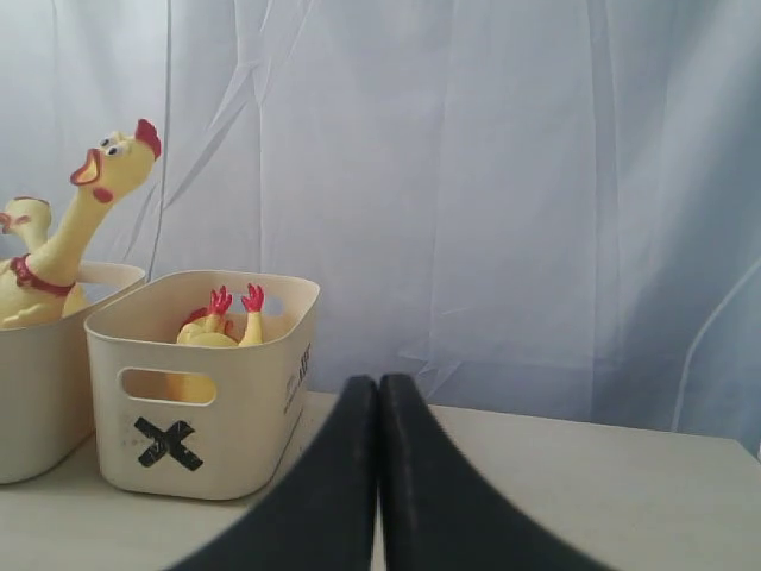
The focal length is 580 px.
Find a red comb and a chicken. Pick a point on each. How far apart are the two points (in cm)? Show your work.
Red comb: pixel (146, 133), depth ≈ 47.2 cm
Chicken: pixel (38, 280), depth ≈ 48.1 cm
Offset across the image ≈ 14.9 cm
Depth offset = 48.1 - 47.2 = 0.9 cm
Total distance = sqrt(offset across the image^2 + depth offset^2) = sqrt(14.9^2 + 0.9^2) = 14.9 cm
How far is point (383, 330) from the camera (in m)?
0.833
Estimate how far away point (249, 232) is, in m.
0.839
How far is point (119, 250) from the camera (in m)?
0.883
